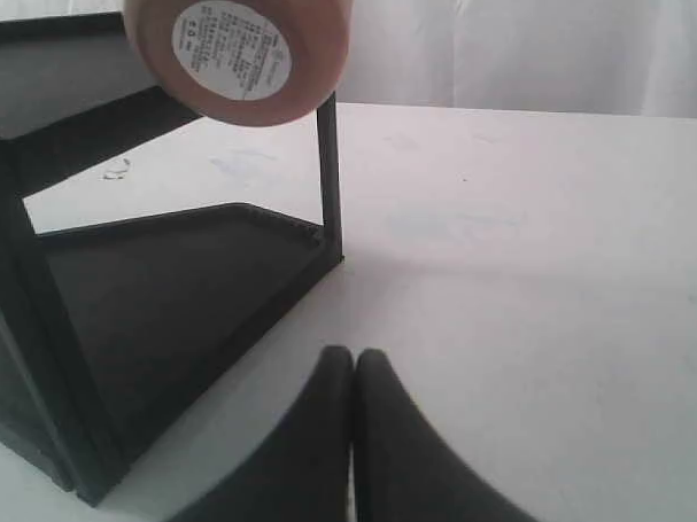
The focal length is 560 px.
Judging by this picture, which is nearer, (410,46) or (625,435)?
(625,435)

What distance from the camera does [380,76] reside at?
795 mm

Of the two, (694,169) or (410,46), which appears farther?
(410,46)

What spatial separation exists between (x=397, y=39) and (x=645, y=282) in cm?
49.4

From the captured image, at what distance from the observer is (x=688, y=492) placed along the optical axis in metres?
0.275

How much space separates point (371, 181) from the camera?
550 mm

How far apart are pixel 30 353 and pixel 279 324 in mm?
174

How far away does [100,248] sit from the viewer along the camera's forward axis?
444 mm

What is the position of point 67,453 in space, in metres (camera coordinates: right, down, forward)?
(-0.125, 0.086, 0.258)

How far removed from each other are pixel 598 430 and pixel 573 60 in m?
0.569

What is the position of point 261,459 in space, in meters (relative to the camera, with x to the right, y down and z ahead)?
(-0.012, 0.026, 0.077)

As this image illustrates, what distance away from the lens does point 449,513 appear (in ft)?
0.213

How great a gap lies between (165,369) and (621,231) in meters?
0.365

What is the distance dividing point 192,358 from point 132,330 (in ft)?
0.180

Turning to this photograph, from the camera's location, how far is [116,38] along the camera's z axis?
0.345 metres

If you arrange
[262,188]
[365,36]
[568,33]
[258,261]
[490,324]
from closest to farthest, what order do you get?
[490,324]
[258,261]
[262,188]
[568,33]
[365,36]

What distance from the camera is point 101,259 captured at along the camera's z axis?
43.2cm

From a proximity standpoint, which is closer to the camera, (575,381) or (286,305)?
(575,381)

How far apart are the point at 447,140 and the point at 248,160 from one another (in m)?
0.219

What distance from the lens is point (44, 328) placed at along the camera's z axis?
0.747 ft

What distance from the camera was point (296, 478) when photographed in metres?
0.072

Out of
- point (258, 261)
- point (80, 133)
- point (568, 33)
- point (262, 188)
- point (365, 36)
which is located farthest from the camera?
point (365, 36)

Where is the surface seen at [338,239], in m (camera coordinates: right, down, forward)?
(-0.008, -0.017, 0.429)
